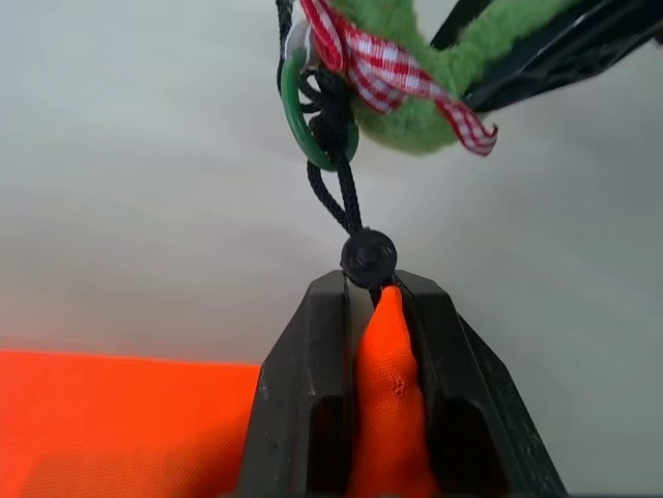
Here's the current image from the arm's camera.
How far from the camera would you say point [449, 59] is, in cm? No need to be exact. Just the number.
7
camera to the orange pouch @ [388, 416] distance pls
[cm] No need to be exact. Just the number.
7
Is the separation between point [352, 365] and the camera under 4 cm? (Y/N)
N
